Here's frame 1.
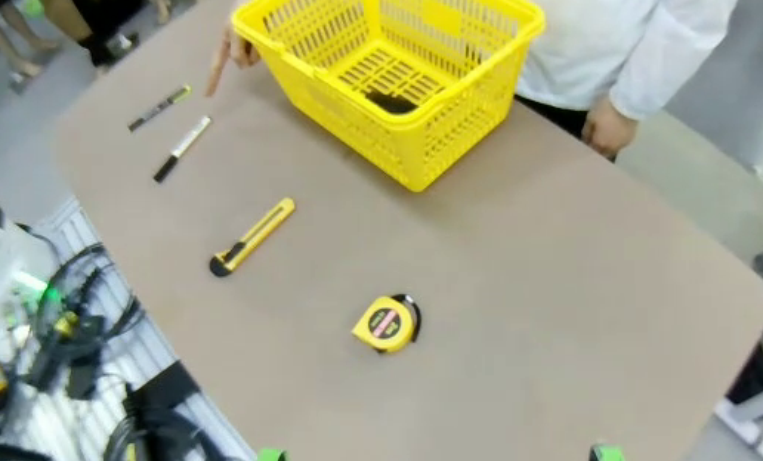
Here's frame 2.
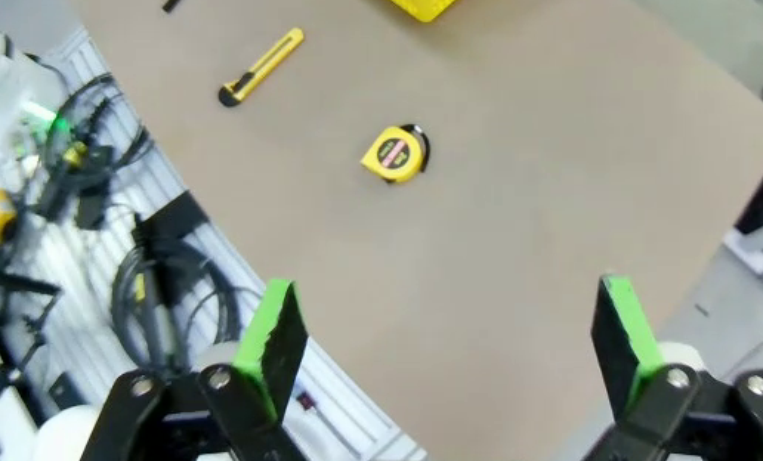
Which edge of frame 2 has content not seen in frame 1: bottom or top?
Bottom.
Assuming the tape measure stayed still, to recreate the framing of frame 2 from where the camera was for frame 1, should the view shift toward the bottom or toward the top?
Toward the bottom.
